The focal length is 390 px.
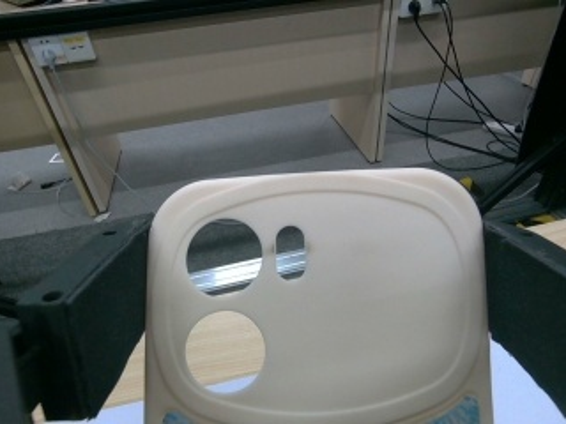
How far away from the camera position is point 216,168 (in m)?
1.773

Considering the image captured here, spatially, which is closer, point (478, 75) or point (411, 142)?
point (478, 75)

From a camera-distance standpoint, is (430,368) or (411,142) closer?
(430,368)

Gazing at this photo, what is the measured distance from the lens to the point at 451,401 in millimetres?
94

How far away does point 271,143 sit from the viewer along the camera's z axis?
1.921 meters

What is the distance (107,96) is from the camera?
1296mm

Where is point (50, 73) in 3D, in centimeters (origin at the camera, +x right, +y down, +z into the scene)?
(-74.0, -44.2, 120.5)

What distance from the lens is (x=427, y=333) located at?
0.094 m

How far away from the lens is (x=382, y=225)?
0.305 feet

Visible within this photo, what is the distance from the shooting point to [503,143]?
5.518 feet

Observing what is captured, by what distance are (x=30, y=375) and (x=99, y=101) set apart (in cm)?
143.1

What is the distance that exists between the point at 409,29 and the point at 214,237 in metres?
1.016

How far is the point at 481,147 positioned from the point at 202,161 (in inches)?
50.03

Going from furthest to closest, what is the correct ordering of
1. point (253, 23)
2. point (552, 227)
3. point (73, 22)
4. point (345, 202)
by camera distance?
point (253, 23) → point (73, 22) → point (552, 227) → point (345, 202)

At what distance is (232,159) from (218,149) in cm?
14.2

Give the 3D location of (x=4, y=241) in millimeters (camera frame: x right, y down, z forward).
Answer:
(-1075, 113, 1458)

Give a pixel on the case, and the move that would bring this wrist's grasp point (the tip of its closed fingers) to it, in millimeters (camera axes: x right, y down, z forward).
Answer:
(347, 299), offset (7, 14, -20)

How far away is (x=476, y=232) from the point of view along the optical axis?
0.093m
